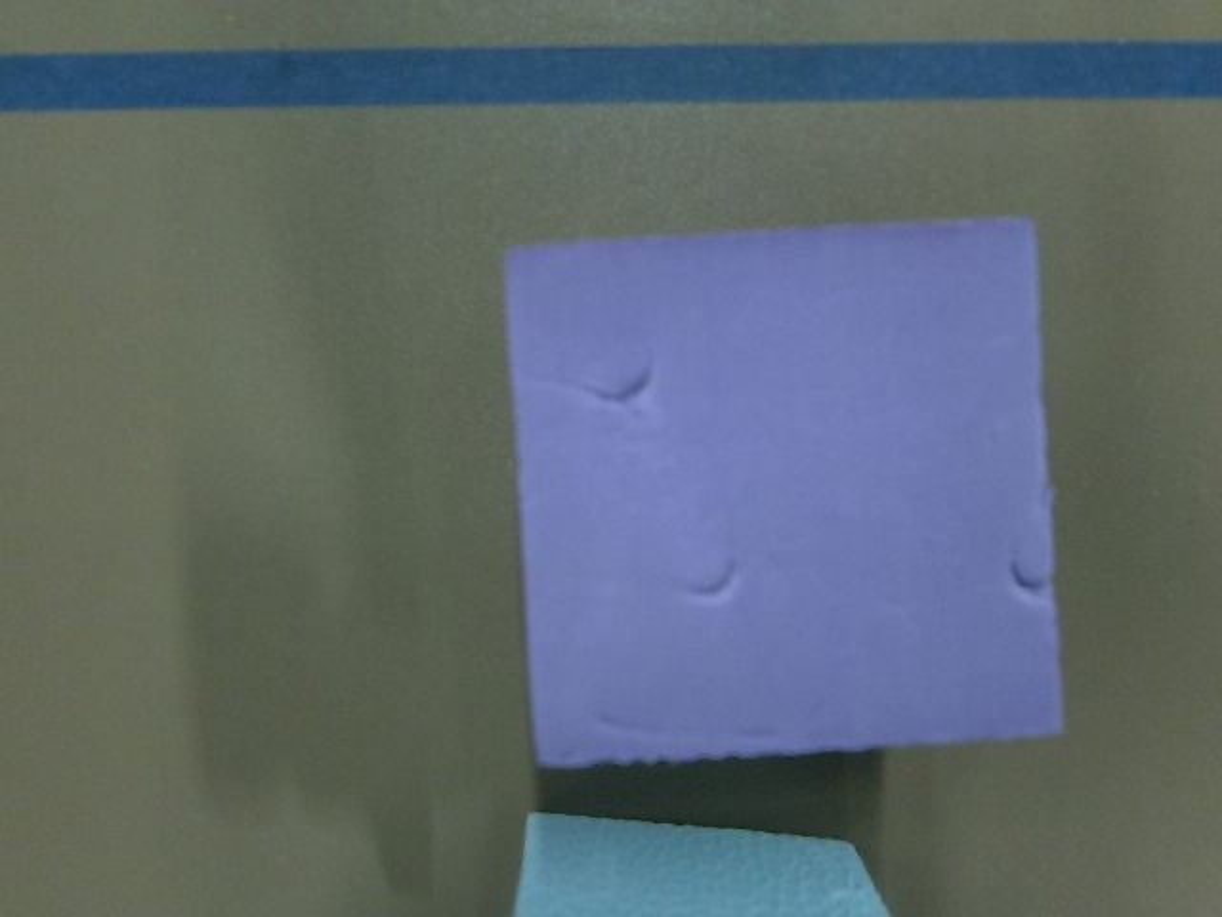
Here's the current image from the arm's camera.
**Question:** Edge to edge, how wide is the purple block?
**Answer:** Somewhere near 2.4 in.

